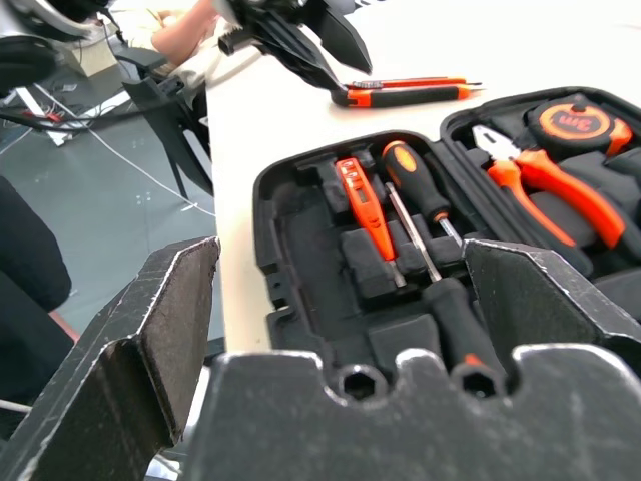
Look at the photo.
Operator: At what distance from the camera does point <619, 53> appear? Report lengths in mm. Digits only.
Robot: 396
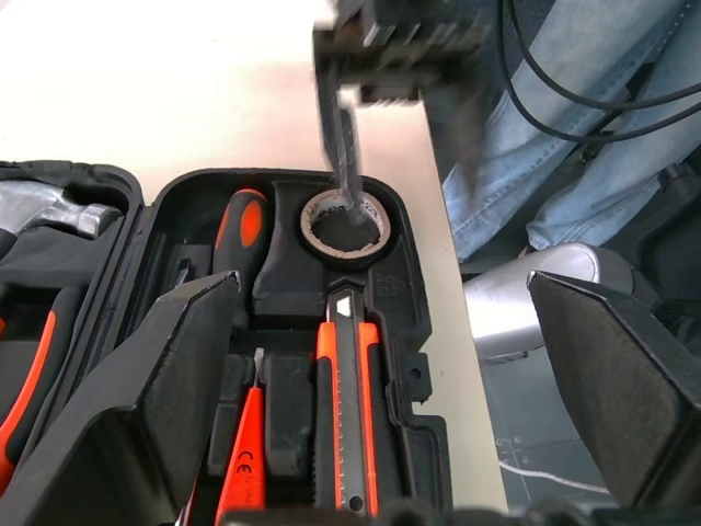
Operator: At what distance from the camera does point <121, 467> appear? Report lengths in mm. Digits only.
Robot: 60
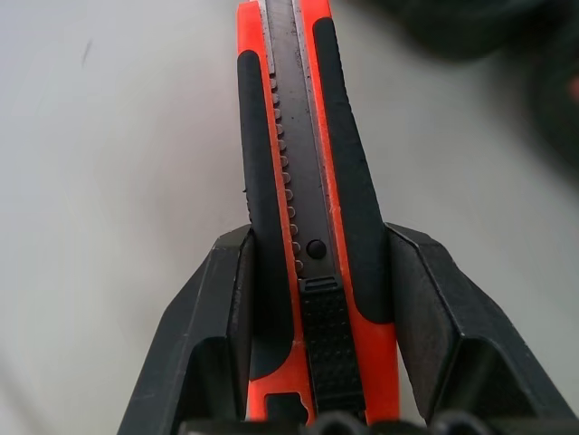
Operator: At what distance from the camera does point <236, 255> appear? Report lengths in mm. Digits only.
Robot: 76
